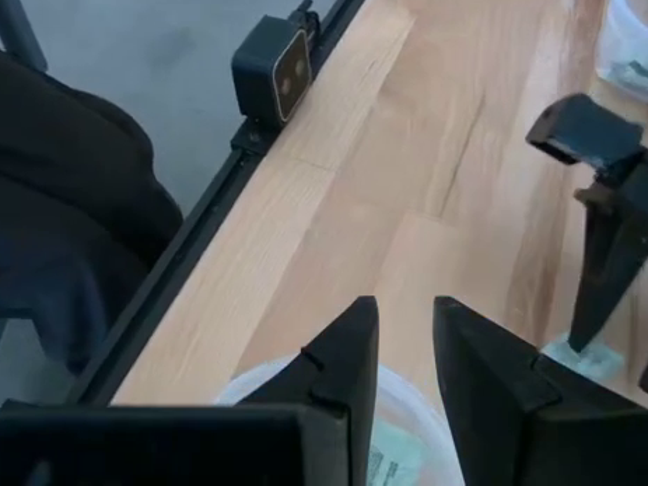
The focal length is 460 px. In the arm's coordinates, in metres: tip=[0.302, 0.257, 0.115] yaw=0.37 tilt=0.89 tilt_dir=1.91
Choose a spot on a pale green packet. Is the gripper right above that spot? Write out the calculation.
Pale green packet: pixel (395, 448)
Going straight down, the gripper lands at: (370, 407)
Error right in the image ≈ 0.010 m
Error up in the image ≈ -0.018 m
Image right, in the arm's axes = (cos(yaw), sin(yaw)) = (cos(0.37), sin(0.37)) = (0.932, 0.362)
Image up, in the arm's axes = (-sin(yaw), cos(yaw)) = (-0.362, 0.932)
Move = error right · image right + error up · image up = 0.010 · (0.932, 0.362) + (-0.018) · (-0.362, 0.932) = (0.016, -0.013) m
Goal = tip + move = (0.302, 0.257) + (0.016, -0.013) = (0.318, 0.244) m
Distance to move = √(0.016² + (-0.013)²) = 0.021 m
Lined up (within 0.02 m)? 0.021 ≥ 0.02, so no
